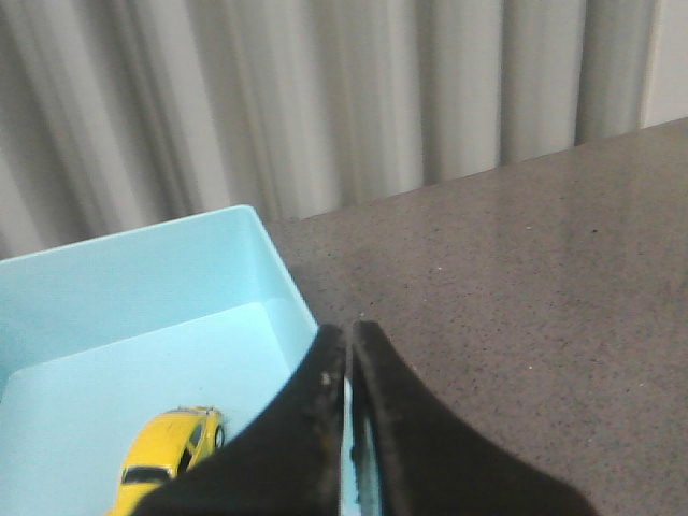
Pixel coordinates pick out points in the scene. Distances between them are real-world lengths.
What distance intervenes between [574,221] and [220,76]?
0.42 meters

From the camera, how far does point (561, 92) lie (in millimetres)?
706

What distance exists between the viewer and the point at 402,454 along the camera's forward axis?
0.06 meters

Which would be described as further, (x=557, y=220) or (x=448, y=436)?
(x=557, y=220)

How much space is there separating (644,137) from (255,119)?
0.58m

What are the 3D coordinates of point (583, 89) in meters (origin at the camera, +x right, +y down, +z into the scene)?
(0.333, -0.204, 0.746)

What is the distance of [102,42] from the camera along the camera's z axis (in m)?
0.54

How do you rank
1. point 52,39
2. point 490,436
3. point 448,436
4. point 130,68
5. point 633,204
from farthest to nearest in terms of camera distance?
point 633,204, point 130,68, point 52,39, point 490,436, point 448,436

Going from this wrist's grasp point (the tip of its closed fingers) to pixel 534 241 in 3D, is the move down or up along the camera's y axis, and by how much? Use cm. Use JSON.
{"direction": "up", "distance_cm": 2.8}

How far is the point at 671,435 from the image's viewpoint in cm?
34.1

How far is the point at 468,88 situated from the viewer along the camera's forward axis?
672mm

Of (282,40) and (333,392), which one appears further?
(282,40)

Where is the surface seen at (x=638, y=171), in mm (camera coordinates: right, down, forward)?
(382, -85, 697)

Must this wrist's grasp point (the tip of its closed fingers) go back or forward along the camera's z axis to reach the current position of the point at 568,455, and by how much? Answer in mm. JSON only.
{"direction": "forward", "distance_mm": 219}

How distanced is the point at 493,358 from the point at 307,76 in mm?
371

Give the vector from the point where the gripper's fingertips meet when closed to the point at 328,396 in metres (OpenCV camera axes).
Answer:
(-0.002, -0.009, -0.036)

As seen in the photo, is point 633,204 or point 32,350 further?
point 633,204

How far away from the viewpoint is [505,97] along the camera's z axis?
0.71 meters

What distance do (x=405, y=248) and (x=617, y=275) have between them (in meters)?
0.20

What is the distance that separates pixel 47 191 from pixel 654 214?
66.7 centimetres

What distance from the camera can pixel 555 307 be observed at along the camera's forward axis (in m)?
0.47

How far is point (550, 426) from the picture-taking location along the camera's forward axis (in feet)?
1.17

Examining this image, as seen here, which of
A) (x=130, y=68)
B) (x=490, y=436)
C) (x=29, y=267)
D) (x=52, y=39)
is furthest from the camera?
(x=130, y=68)

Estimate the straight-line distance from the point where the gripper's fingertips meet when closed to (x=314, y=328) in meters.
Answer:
0.19

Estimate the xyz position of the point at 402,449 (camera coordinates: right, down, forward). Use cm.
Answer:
(0.7, 2.6, 6.5)

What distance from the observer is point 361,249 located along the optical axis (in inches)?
22.91

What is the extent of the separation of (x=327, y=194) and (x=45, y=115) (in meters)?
0.32
